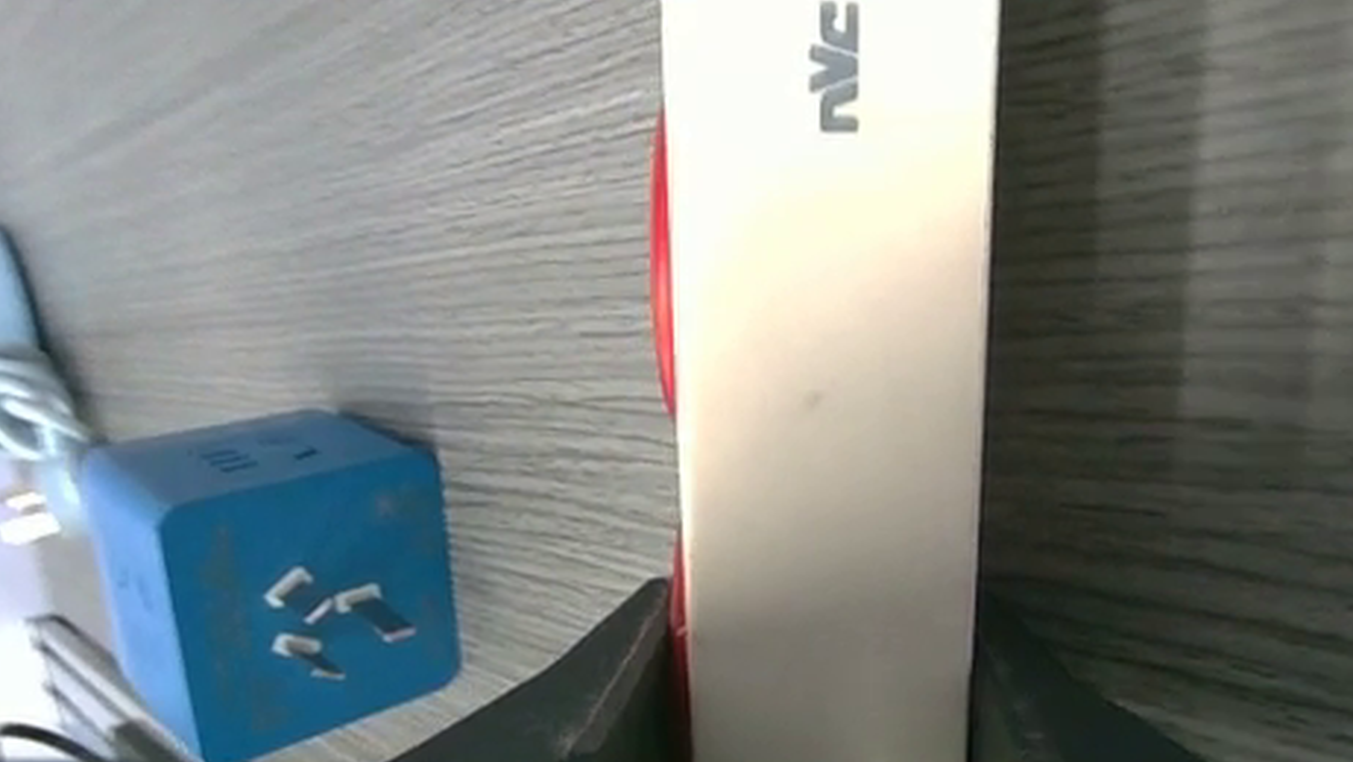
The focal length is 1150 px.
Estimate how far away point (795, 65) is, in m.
0.095
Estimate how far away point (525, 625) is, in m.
0.248
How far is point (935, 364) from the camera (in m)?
0.102
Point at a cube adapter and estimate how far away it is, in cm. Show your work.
Pixel: (267, 575)
Edge pixels: (112, 621), (446, 544)
Apparent span = √((446 − 112)² + (621 − 544)²) = 343 px
True span ≈ 7.5 cm
Distance from the camera = focal length × true span / apparent span = 1150 × 7.5 / 343 = 25.1 cm
